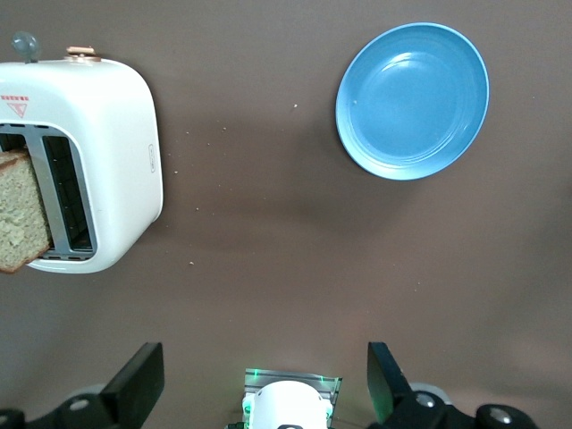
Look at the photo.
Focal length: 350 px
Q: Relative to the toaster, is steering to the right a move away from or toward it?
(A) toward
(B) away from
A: B
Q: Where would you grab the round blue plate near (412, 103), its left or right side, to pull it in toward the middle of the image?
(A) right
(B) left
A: B
